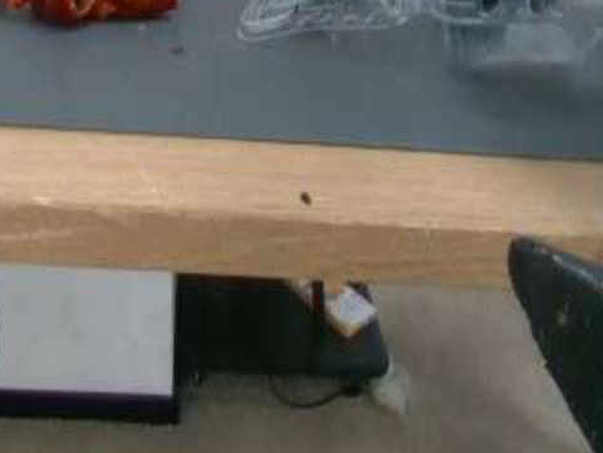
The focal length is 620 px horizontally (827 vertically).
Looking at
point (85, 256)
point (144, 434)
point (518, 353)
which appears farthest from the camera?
point (518, 353)

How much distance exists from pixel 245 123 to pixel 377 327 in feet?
3.61

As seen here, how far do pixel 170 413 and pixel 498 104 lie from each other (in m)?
0.95

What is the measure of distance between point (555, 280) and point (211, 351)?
1.15 metres

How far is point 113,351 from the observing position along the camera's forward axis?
109.1 cm

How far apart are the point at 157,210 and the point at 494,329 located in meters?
1.41

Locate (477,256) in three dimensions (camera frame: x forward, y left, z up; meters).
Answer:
(0.250, -0.065, -0.009)

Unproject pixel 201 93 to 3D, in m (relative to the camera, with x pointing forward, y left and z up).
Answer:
(0.300, 0.050, 0.049)

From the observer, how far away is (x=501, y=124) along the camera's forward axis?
0.32 metres

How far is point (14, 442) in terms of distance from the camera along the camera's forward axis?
42.23 inches

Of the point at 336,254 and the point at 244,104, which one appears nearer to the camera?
the point at 336,254

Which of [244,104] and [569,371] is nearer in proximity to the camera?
[569,371]

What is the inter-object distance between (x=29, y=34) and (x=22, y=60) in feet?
0.09

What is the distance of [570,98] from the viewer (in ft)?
1.15

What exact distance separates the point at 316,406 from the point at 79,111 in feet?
3.45

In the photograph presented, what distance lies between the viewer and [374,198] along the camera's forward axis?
0.25 m

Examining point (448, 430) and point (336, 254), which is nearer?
point (336, 254)

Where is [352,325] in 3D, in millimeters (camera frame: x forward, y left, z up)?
(1301, -96, -155)

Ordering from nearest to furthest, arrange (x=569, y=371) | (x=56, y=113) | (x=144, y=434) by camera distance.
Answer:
(x=569, y=371), (x=56, y=113), (x=144, y=434)

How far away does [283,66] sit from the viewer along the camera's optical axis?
33.7 cm

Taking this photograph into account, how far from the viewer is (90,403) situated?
1.12 m

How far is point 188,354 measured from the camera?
1.21m

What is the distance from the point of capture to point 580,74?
382 millimetres
